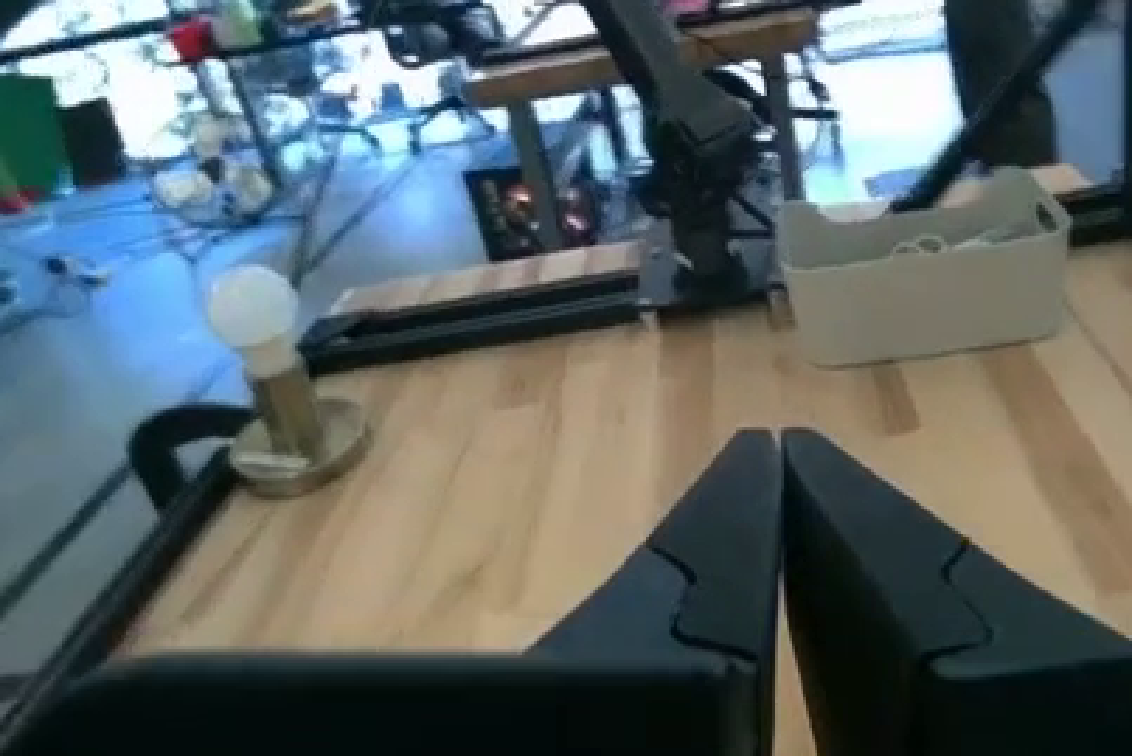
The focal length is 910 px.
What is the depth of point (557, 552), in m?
0.533
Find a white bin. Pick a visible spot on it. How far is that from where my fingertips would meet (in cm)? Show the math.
Where the fingertips would meet: at (781, 478), depth: about 11.0 cm
White bin: at (894, 304), depth: about 62.4 cm
Forward = object depth - fingertip depth = 62.4 - 11.0 = 51.4 cm
Right of the fingertips: about 12.5 cm
Down from the fingertips: about -2.9 cm
Straight-line distance = sqrt(forward^2 + right^2 + down^2) = sqrt(51.4^2 + 12.5^2 + (-2.9)^2) = 53.0 cm
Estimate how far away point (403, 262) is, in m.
3.303
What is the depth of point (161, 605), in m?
0.558
